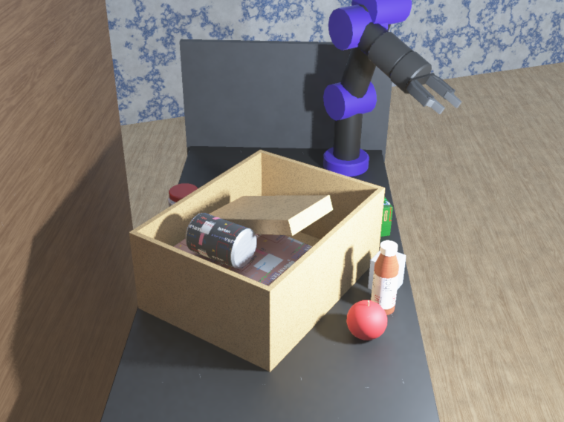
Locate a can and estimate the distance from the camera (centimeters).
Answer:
[221, 240], 120.6 centimeters

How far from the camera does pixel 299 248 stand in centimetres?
131.8

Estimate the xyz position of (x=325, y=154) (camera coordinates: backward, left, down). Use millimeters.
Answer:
(-1789, -113, -146)

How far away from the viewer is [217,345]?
1.22 metres

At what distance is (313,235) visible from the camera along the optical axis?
1.51 meters

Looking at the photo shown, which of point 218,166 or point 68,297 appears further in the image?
point 218,166

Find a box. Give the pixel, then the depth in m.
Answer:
(275, 213), 1.244 m

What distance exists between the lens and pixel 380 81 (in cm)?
179.4

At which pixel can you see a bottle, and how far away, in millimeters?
[386,277], 1248 millimeters

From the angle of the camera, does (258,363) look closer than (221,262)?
Yes

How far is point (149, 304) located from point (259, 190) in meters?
0.39

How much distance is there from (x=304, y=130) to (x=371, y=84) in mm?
257

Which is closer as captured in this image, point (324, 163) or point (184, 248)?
point (184, 248)

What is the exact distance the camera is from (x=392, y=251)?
4.033ft

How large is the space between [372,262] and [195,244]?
343mm

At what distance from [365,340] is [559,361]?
4.530 ft

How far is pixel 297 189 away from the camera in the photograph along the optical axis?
1481 mm

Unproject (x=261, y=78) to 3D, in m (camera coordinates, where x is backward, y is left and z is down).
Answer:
(-1.799, 0.052, -0.344)

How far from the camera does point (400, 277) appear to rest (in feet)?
4.43

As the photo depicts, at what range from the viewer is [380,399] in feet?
3.65
